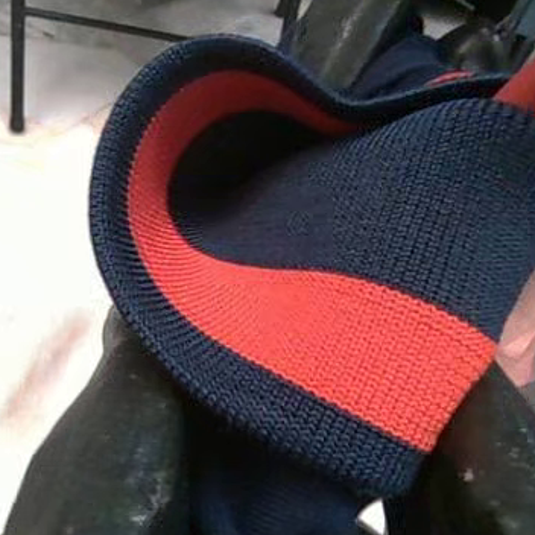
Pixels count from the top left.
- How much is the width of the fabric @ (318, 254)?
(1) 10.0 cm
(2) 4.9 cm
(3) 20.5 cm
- 2
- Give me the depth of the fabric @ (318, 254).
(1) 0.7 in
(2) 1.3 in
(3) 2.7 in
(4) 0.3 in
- 3
